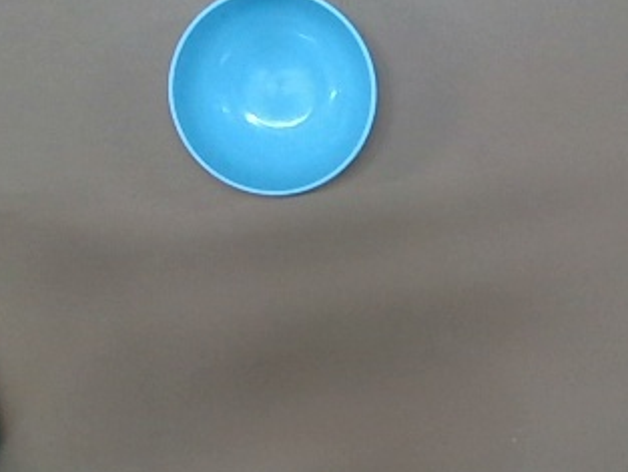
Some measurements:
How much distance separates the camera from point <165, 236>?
I'd say 59.3 cm.

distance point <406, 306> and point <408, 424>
Looks like 10.1 cm.

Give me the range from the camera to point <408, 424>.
I'd say 62.3 cm.

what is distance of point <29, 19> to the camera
The camera is 55.8 cm from point <29, 19>.

